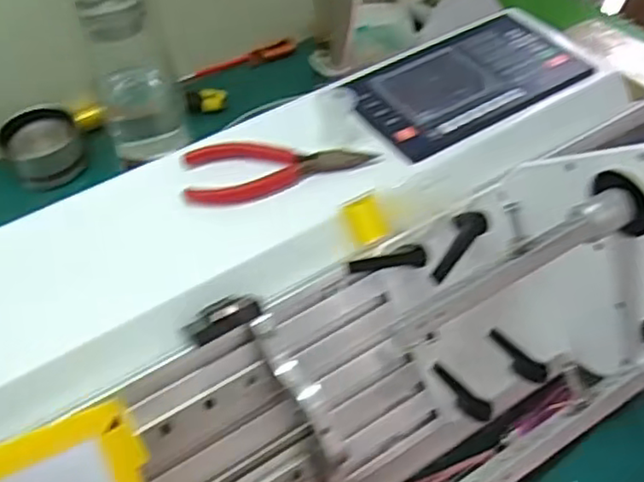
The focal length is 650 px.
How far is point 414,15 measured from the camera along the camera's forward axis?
29.53 inches

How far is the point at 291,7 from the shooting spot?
75.2 cm

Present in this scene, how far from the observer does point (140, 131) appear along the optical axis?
0.605 meters

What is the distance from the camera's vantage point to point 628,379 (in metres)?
0.331

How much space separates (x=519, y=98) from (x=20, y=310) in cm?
36.6

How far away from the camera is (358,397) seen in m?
0.385

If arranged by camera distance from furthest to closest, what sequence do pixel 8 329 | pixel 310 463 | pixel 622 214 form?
pixel 8 329 → pixel 310 463 → pixel 622 214

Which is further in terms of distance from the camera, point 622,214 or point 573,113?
point 573,113

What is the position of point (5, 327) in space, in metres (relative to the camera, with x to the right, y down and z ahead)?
(-0.200, 0.055, 0.406)

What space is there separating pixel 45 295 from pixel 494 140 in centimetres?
31.5

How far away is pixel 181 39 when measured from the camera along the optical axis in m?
0.744

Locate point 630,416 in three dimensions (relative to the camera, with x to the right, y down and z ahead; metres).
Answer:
(0.207, 0.118, 0.445)

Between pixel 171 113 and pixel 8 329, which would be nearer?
pixel 8 329

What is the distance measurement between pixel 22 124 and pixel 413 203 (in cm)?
41.4

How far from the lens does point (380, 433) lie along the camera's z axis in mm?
389

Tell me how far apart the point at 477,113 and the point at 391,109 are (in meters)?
0.059

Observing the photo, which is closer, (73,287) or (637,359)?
(637,359)

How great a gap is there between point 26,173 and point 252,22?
1.001ft

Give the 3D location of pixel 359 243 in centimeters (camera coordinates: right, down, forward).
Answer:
(2.3, 0.1, 39.6)

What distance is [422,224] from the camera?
0.393 m

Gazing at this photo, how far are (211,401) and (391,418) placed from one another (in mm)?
113

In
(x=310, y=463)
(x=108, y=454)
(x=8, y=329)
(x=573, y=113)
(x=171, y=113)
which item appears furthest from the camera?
(x=171, y=113)

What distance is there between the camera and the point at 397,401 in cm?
39.5
